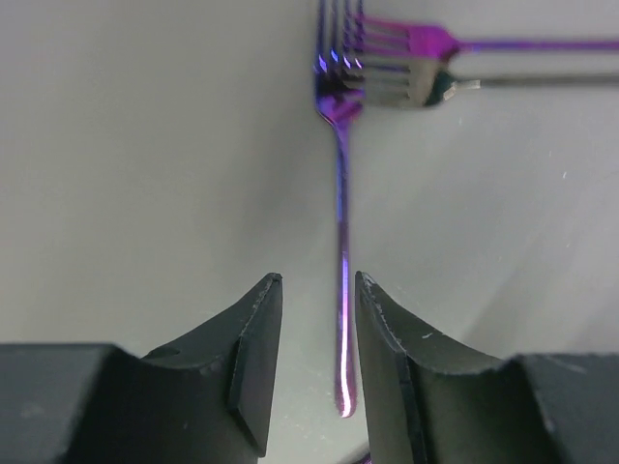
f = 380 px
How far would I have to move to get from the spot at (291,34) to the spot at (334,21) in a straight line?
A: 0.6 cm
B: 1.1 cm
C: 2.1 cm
C
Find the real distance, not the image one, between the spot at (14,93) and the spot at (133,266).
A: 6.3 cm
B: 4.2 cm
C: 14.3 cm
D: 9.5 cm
D
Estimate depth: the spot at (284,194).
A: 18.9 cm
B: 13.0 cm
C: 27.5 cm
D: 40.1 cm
A
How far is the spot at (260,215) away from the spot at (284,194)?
1.6 cm.
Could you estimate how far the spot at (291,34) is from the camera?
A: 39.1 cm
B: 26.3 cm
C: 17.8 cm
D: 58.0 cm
C
